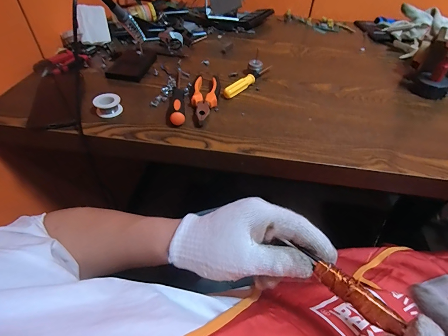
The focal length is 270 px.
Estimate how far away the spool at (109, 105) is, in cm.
47.1
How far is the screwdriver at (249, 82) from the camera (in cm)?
55.2
